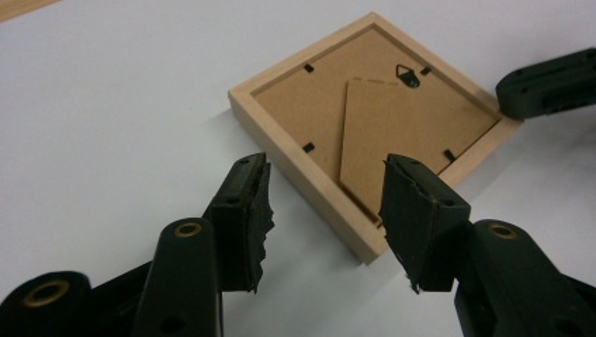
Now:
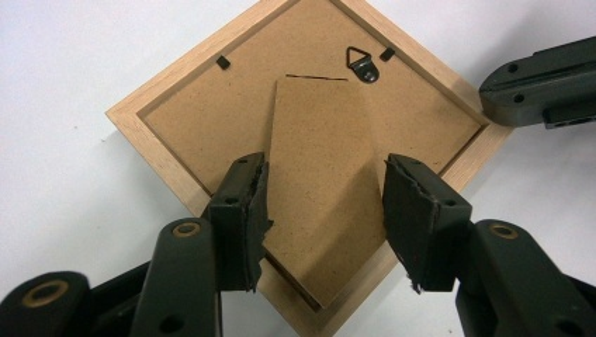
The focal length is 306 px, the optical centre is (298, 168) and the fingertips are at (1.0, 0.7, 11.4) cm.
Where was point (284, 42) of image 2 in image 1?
[351, 59]
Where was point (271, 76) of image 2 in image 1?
[343, 79]
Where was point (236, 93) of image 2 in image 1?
[318, 88]
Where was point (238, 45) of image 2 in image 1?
[319, 58]
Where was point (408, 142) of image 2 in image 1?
[442, 127]
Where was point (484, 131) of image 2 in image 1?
[499, 123]
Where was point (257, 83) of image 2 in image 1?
[333, 82]
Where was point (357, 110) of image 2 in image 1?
[404, 104]
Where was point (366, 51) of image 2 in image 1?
[410, 68]
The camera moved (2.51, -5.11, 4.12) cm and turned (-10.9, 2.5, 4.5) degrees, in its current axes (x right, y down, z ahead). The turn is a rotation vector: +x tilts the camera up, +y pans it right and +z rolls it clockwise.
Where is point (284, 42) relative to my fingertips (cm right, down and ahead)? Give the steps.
Match in image 1: (351, 59)
Lens distortion: small
Corrected for the turn = (351, 59) rotated by (10.9, -2.5, -4.5) degrees = (330, -15)
Disparity in y = -15 - 42 = -57 px
Pixels from centre = -15 - 168 = -183 px
Depth = (focal length · move down - pixels from centre · move ahead) / disparity = (306 · (-5.11) - (-183) · 4.12) / (-57) = (-1563.66 - (-753.96)) / (-57) = -809.7 / (-57) = 14.2 cm
Right of the camera = (x - centre x) · depth / focal length = (284 - 298) · 14.2 / 306 = -0.6 cm
Down from the camera = (y - centre y) · depth / focal length = (42 - 168) · 14.2 / 306 = -5.8 cm
From the fingertips = (right, down, depth) - fingertips = (-0.6, -5.8, 14.2) - (1.0, 0.7, 11.4) = (-1.6, -6.5, 2.8) cm
Between the fingers? no
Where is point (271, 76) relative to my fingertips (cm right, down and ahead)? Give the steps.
Match in image 1: (343, 79)
Lens distortion: small
Corrected for the turn = (343, 79) rotated by (10.9, -2.5, -4.5) degrees = (322, 9)
Disparity in y = 9 - 76 = -67 px
Pixels from centre = 9 - 168 = -159 px
Depth = (focal length · move down - pixels from centre · move ahead) / disparity = (306 · (-5.11) - (-159) · 4.12) / (-67) = (-1563.66 - (-655.08)) / (-67) = -908.58 / (-67) = 13.6 cm
Right of the camera = (x - centre x) · depth / focal length = (271 - 298) · 13.6 / 306 = -1.2 cm
Down from the camera = (y - centre y) · depth / focal length = (76 - 168) · 13.6 / 306 = -4.1 cm
From the fingertips = (right, down, depth) - fingertips = (-1.2, -4.1, 13.6) - (1.0, 0.7, 11.4) = (-2.2, -4.8, 2.2) cm
Between the fingers? no
